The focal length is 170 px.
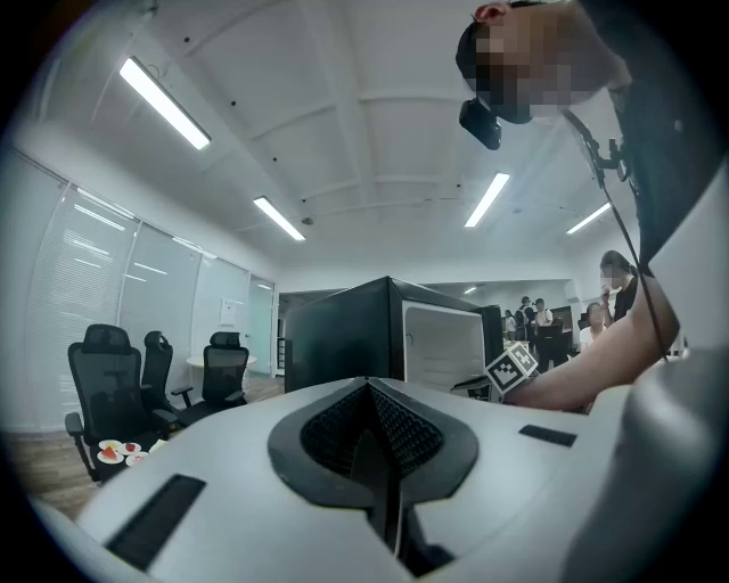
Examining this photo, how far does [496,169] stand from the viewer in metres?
2.143

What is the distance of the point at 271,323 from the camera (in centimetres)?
390.6

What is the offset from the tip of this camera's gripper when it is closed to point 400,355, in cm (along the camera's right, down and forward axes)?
(2.8, 0.8, 5.3)

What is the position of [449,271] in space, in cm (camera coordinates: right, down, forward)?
(186.9, -49.6, 354.1)

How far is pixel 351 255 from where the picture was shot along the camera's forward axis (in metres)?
3.971

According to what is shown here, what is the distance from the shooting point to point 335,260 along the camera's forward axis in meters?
4.017

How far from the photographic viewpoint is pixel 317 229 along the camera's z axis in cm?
400.6

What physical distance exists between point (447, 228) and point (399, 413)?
4.415 metres

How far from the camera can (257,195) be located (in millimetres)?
2650

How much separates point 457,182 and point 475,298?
303.3 centimetres

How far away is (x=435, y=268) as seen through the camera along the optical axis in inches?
141.79

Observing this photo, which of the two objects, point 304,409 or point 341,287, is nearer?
point 304,409

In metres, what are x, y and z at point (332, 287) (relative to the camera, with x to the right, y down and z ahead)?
(-0.743, -0.151, 3.915)

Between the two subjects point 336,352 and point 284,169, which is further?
point 284,169

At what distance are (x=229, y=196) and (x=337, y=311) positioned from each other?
3.878 m

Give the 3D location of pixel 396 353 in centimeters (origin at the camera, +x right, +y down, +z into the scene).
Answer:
(3.2, 5.8, 16.0)

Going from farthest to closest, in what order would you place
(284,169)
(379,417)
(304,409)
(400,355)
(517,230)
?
(517,230) → (284,169) → (400,355) → (379,417) → (304,409)

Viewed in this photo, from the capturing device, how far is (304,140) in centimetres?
195.0

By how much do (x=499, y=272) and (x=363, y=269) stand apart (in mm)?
3148

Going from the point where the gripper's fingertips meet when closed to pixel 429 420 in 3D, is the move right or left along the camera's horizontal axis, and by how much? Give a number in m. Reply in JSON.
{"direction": "right", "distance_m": 0.020}

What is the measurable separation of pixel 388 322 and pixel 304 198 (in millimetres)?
3803

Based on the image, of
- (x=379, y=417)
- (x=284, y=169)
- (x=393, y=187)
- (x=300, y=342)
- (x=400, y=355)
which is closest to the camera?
(x=379, y=417)

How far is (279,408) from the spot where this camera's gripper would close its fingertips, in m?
0.064

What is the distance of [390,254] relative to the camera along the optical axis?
381.7cm

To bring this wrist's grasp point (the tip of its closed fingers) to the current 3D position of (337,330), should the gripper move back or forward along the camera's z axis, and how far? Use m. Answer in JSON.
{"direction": "forward", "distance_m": 0.110}

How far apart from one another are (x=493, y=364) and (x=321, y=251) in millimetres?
4250

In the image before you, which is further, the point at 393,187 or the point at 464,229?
the point at 464,229
